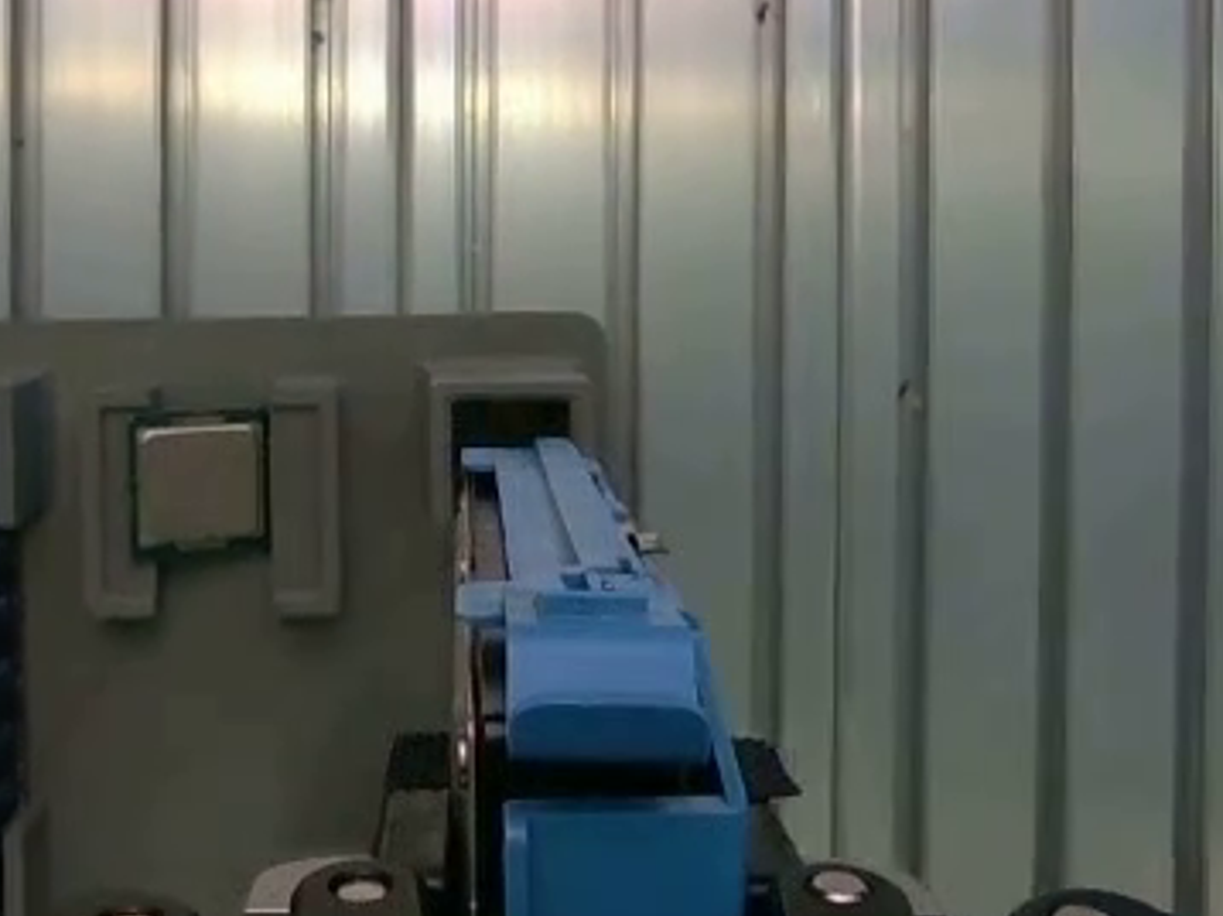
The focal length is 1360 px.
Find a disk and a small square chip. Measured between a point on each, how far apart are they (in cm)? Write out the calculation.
Disk: at (579, 719), depth: about 12.1 cm
Small square chip: at (203, 480), depth: about 34.6 cm
Gap in the image plane: about 8.2 cm
Depth gap = 34.6 - 12.1 = 22.5 cm
Total distance = sqrt(gap in the image plane^2 + depth gap^2) = sqrt(8.2^2 + 22.5^2) = 23.9 cm
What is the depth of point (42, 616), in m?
0.352
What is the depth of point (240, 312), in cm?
36.1
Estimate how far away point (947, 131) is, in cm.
37.0
